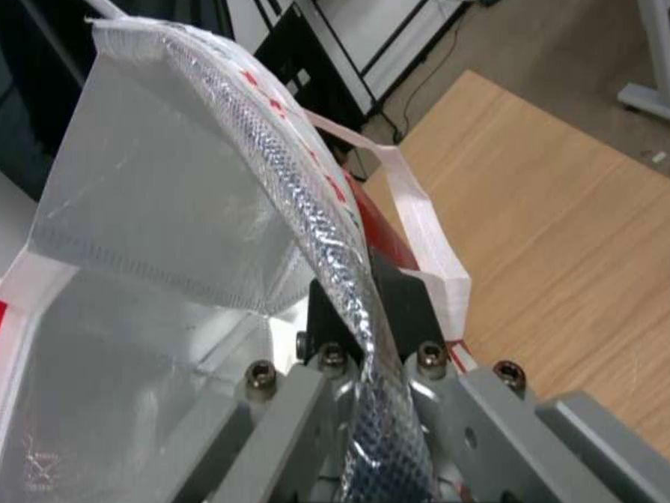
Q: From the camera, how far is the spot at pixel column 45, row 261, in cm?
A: 20.5 centimetres.
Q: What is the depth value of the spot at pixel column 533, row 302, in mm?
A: 352 millimetres.
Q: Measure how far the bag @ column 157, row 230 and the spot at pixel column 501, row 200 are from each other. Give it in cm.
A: 38.5 centimetres.
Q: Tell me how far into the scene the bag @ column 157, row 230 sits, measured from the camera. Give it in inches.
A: 8.8 inches.
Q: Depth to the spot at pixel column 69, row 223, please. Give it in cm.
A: 20.2 centimetres.
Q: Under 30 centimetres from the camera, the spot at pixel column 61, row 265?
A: Yes.
